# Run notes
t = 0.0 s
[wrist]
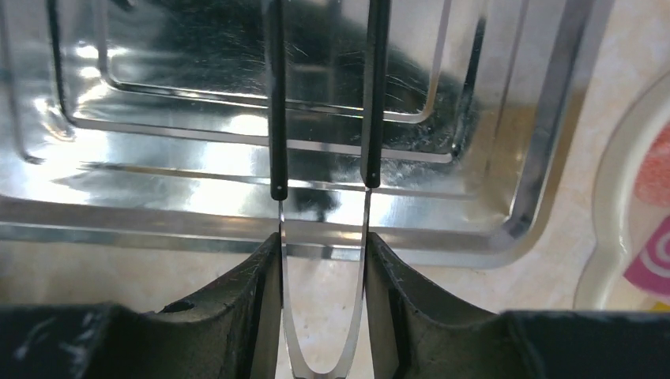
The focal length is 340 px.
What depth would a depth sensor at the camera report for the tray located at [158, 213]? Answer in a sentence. From the look of it, the tray located at [158, 213] is 19.7 centimetres from the camera.
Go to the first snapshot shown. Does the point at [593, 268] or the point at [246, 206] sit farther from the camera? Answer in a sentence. In terms of distance to the camera, between the point at [593, 268] and the point at [246, 206] the larger belongs to the point at [593, 268].
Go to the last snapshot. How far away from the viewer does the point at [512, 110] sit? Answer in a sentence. The distance from the camera to the point at [512, 110] is 20.1 centimetres.
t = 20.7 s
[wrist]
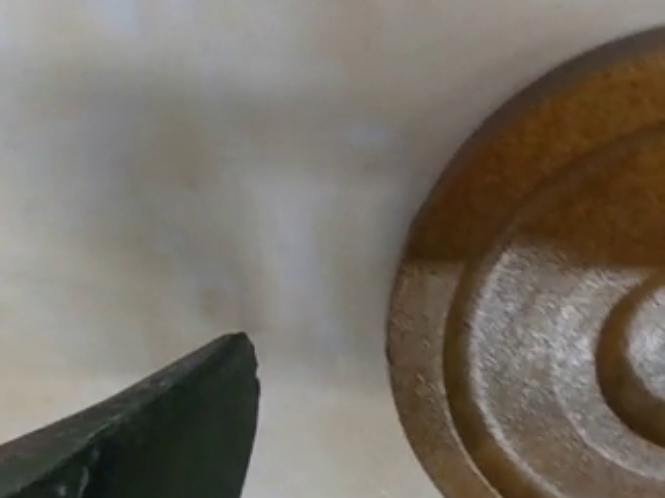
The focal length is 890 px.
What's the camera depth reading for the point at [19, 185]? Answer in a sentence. The point at [19, 185] has a depth from the camera of 15.6 centimetres.
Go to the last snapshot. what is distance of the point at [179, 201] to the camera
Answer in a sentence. Seen from the camera, the point at [179, 201] lies at a depth of 15.1 centimetres.
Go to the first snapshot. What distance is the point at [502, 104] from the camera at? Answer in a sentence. The picture puts the point at [502, 104] at a depth of 20.0 centimetres.
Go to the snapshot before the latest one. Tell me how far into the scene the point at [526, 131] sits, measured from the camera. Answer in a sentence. The range from the camera to the point at [526, 131] is 20.5 centimetres.
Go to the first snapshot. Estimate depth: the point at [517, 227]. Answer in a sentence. The camera sees the point at [517, 227] at a depth of 21.7 centimetres.
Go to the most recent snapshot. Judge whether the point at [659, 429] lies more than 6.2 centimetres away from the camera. yes
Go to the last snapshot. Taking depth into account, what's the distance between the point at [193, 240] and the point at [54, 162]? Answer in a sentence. The distance of the point at [193, 240] from the point at [54, 162] is about 2.4 centimetres.
